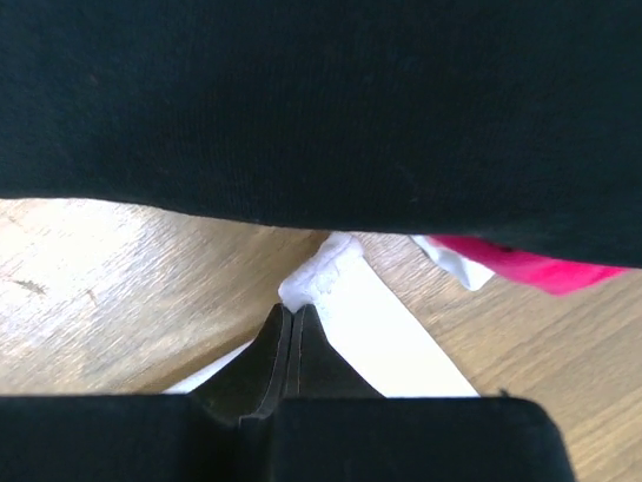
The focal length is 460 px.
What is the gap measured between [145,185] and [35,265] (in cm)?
9.2

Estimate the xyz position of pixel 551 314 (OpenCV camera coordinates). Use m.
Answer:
(0.087, 0.028, 0.173)

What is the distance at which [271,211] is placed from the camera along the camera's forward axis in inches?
2.90

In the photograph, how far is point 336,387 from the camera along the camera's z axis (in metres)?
0.081

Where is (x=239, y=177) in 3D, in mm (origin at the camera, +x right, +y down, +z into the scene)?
(-12, -9, 70)

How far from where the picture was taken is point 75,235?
14.2 centimetres

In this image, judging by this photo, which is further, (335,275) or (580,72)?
(335,275)

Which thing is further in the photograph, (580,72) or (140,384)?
(140,384)

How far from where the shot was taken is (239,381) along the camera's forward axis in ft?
0.279

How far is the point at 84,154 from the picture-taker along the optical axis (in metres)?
0.072

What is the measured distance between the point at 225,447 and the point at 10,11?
64mm

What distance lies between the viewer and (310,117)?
0.061 meters

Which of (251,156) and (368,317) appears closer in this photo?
(251,156)

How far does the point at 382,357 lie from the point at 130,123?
12.7 cm

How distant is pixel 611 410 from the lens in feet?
0.625

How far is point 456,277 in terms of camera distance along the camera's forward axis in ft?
0.536

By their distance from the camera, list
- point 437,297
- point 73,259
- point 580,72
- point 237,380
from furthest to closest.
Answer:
1. point 437,297
2. point 73,259
3. point 237,380
4. point 580,72

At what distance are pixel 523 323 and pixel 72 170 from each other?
0.158 m

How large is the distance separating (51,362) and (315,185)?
5.23 inches

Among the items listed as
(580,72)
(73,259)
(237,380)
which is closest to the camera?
(580,72)

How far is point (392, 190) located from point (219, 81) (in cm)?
2.8

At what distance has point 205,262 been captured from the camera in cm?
15.0

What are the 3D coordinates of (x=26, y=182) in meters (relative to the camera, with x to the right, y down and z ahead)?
(-0.051, -0.010, 0.079)
